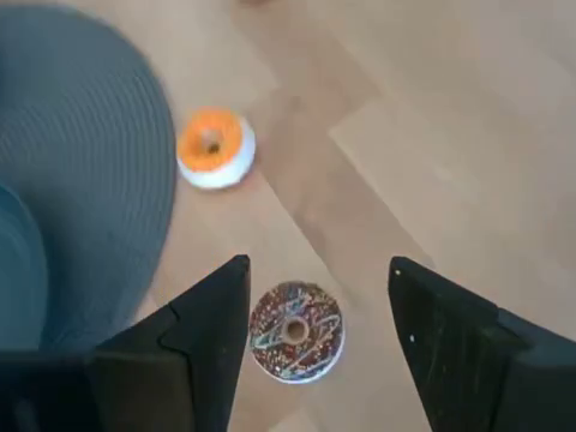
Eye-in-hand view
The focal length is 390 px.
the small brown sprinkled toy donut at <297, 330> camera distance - 20 cm.
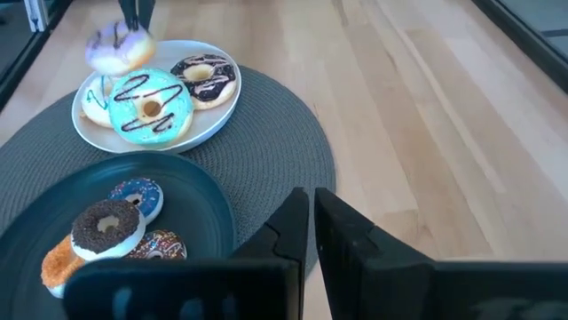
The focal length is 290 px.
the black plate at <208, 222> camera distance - 26 cm.
